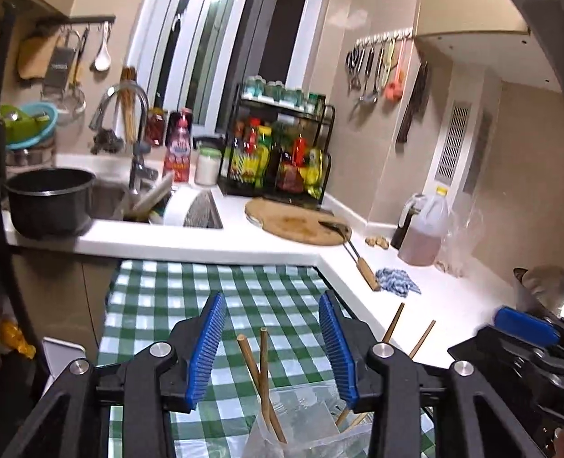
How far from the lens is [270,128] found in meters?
1.060

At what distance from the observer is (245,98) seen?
91.9 cm

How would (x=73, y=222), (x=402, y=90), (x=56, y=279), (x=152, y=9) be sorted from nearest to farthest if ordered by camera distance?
(x=73, y=222) < (x=56, y=279) < (x=402, y=90) < (x=152, y=9)

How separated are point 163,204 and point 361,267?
604 mm

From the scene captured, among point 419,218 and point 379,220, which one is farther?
point 379,220

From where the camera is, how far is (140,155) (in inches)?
33.87

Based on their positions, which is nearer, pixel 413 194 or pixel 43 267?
pixel 43 267

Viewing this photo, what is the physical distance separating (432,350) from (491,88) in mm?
861

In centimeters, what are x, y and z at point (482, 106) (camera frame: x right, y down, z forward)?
(66.8, -40.0, 68.5)

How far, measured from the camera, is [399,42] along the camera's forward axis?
2.337 feet

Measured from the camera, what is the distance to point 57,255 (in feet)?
1.613

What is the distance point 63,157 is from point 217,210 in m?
0.717

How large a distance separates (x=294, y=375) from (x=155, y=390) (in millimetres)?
391

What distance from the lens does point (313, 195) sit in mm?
1126

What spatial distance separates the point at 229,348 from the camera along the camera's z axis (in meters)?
0.423

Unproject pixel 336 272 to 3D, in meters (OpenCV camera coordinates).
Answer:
(0.128, 0.102, 0.645)

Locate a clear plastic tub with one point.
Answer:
(300, 440)

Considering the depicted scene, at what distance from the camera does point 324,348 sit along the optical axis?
47.2 cm
